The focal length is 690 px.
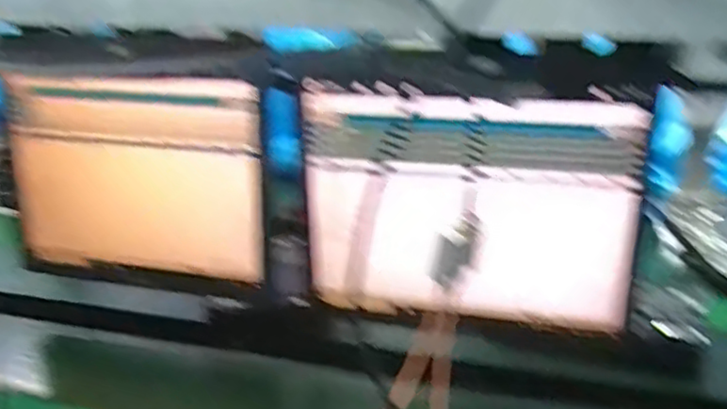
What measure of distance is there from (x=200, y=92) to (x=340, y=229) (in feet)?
0.71

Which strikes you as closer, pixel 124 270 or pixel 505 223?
pixel 505 223

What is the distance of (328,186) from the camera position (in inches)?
29.71

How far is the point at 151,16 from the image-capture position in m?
0.55

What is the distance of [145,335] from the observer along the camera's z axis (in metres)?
0.86

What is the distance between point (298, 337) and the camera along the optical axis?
0.84 metres

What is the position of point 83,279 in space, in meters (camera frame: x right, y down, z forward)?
(-0.346, 0.093, 0.856)

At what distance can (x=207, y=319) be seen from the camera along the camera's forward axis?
0.87 meters

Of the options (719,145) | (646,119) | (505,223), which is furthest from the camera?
(719,145)

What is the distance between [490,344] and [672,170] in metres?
0.59

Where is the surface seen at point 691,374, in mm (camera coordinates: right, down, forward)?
(383, 198, 808)

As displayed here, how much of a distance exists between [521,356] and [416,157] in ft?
0.94

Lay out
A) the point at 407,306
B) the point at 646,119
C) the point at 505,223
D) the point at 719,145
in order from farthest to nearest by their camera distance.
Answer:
the point at 719,145 > the point at 407,306 > the point at 505,223 > the point at 646,119

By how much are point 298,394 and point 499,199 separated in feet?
1.11

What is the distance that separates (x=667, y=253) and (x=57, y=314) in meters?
1.00

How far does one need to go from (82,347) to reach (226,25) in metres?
0.44

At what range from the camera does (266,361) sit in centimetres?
83.1

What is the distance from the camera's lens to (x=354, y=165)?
0.74m

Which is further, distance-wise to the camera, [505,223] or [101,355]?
[101,355]

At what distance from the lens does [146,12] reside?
21.05 inches

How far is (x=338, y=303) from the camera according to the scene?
829 millimetres

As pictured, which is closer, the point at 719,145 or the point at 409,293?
the point at 409,293

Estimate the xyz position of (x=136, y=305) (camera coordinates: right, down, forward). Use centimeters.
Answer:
(-28.6, 12.7, 87.2)
